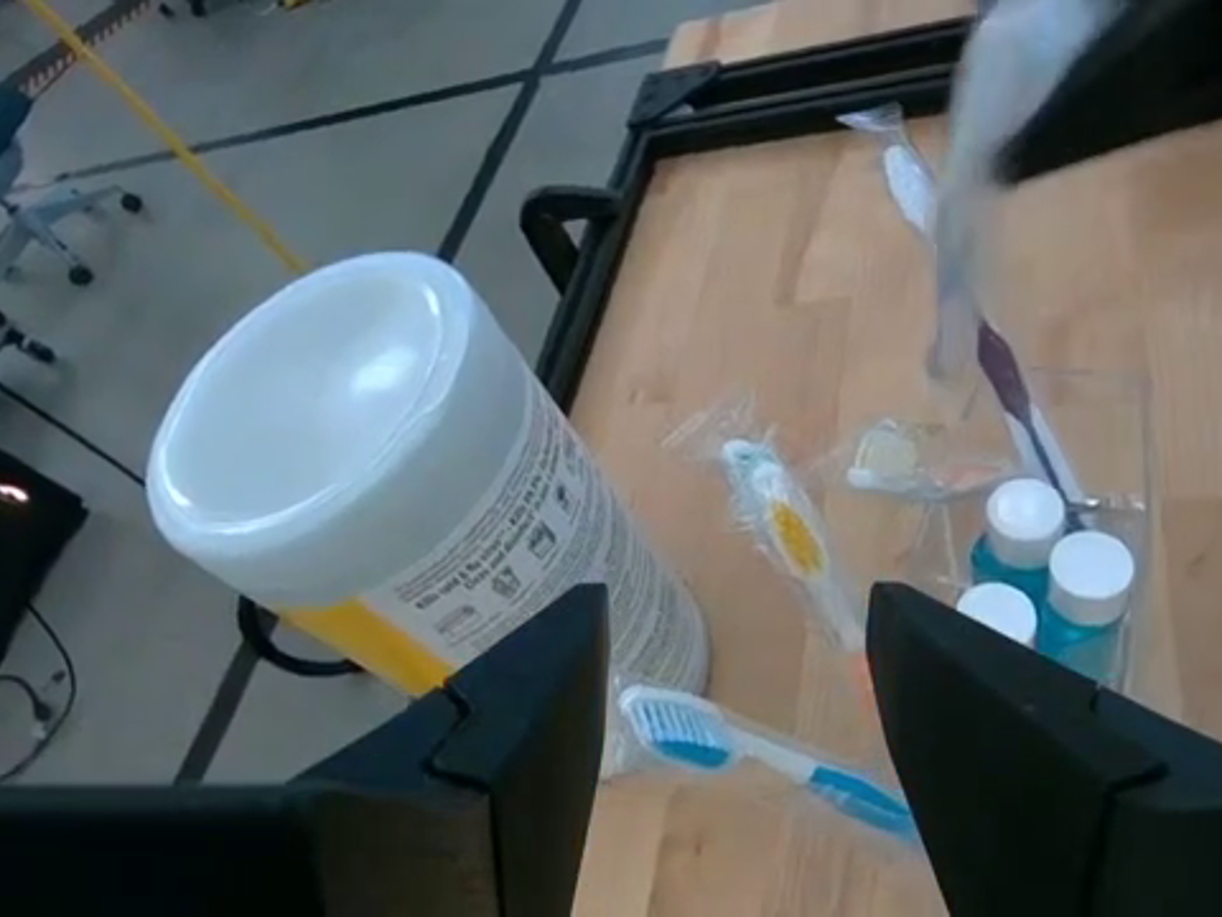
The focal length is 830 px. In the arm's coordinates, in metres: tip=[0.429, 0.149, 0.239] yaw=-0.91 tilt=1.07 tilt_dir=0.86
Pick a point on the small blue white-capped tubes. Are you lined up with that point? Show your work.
Small blue white-capped tubes: pixel (1062, 566)
Going straight down, the gripper lands: below the image
Gap right in the image ≈ 0.065 m
Gap up in the image ≈ 0.076 m
Image right, in the arm's axes = (cos(yaw), sin(yaw)) = (cos(-0.91), sin(-0.91)) = (0.614, -0.790)
Image up, in the arm's axes = (-sin(yaw), cos(yaw)) = (0.790, 0.614)
Move = gap right × image right + gap up × image up = 0.065 × (0.614, -0.790) + 0.076 × (0.790, 0.614) = (0.100, -0.005) m
New position = tip + move = (0.429, 0.149) + (0.100, -0.005) = (0.529, 0.144) m
Distance to move = √(0.100² + (-0.005)²) = 0.100 m
Lined up (within 0.02 m)? 0.100 ≥ 0.02, so no
